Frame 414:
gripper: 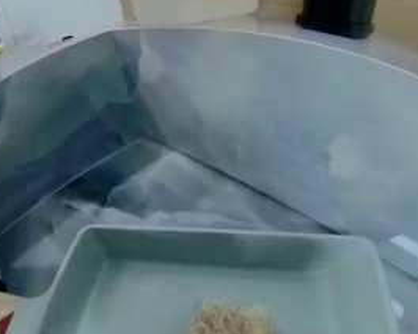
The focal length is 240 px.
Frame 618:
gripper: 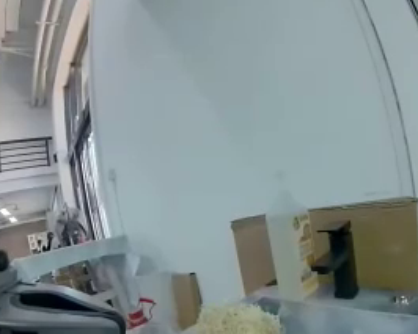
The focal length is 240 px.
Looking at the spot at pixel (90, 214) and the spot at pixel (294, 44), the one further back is the spot at pixel (90, 214).
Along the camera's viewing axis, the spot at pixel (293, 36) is 690 mm out.
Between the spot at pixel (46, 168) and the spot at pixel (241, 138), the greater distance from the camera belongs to the spot at pixel (46, 168).
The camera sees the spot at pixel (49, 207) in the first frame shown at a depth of 240 mm.
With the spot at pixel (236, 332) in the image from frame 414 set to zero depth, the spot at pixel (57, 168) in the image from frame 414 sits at 166 mm.
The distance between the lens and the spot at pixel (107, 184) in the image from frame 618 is 2022 mm.
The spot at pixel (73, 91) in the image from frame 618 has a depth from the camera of 4501 mm.
